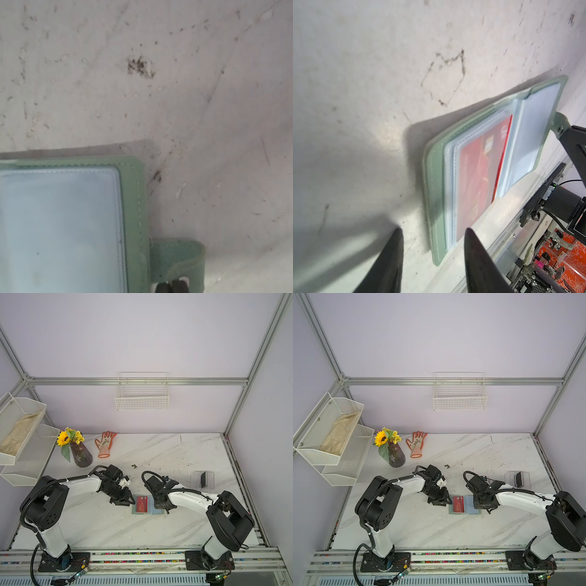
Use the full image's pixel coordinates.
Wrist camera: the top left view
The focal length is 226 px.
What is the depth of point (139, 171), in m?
0.111
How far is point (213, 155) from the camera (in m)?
0.113
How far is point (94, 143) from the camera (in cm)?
10.8
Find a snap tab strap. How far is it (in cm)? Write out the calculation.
Pixel: (179, 255)
Opposite edges: (150, 267), (204, 269)
Apparent size = √((204 - 150)² + (269 - 267)²) = 54 px
Real size ≈ 2.9 cm
Depth = focal length · real size / apparent size = 226 · 2.9 / 54 = 12.1 cm
